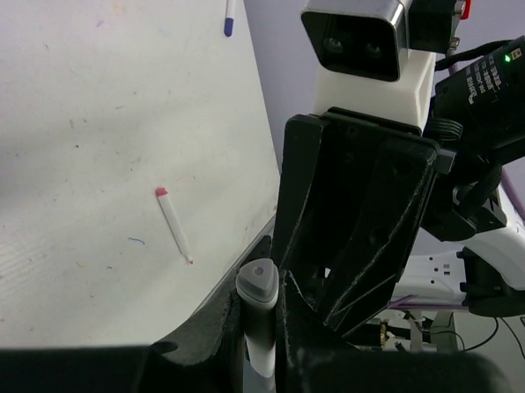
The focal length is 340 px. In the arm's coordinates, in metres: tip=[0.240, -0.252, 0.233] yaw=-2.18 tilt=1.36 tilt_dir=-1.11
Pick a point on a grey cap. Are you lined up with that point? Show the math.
Grey cap: pixel (257, 277)
Where the gripper would land if lowered vertically: left of the image
Offset right in the image ≈ -0.036 m (measured in the arm's xy plane; from this camera angle, the point appears right of the landing spot)
Offset up in the image ≈ -0.002 m
Image right, in the arm's axes = (cos(yaw), sin(yaw)) = (cos(-2.18), sin(-2.18)) = (-0.572, -0.820)
Image up, in the arm's axes = (-sin(yaw), cos(yaw)) = (0.820, -0.572)
Move = offset right · image right + offset up · image up = -0.036 · (-0.572, -0.820) + (-0.002) · (0.820, -0.572) = (0.019, 0.031) m
New position = tip + move = (0.240, -0.252) + (0.019, 0.031) = (0.259, -0.221) m
Distance to move = √(0.019² + 0.031²) = 0.036 m
Lined up (within 0.02 m)? 0.036 ≥ 0.02, so no
